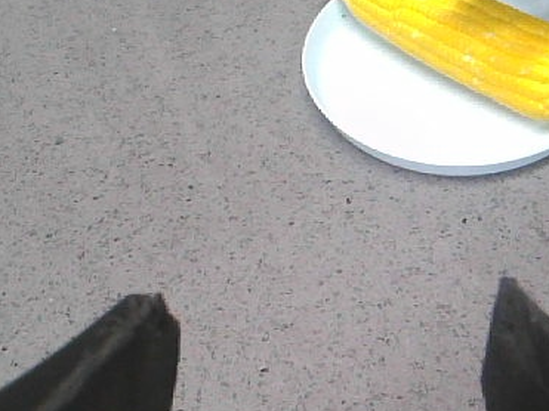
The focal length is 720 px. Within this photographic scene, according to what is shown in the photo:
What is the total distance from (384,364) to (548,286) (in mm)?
86

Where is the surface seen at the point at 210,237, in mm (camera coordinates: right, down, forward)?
(-33, 16, 382)

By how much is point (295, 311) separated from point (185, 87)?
175 mm

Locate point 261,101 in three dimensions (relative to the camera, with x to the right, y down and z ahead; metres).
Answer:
(-0.008, -0.063, 0.436)

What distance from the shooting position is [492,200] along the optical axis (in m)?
0.367

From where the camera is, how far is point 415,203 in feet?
1.224

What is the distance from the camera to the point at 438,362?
12.59 inches

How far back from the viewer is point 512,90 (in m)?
0.381

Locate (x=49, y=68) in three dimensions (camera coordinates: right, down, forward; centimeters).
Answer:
(-14.5, -8.9, 48.4)

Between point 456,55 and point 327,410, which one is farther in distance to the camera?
point 456,55

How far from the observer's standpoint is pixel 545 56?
37.0cm

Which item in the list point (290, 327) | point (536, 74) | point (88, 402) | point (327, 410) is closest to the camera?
point (88, 402)

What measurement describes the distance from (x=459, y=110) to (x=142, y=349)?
33.1cm

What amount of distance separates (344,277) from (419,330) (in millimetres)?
46

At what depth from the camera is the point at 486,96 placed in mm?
404

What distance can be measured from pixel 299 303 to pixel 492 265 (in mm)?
94

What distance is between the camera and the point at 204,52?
0.472 meters

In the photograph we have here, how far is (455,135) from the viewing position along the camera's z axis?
0.393 meters

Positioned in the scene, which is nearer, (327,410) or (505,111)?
(327,410)

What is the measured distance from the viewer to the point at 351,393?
319 mm

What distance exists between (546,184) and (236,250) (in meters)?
0.164

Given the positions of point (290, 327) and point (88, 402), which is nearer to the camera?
point (88, 402)

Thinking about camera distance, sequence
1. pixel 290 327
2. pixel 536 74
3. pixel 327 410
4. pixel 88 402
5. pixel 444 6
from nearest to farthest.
1. pixel 88 402
2. pixel 327 410
3. pixel 290 327
4. pixel 536 74
5. pixel 444 6
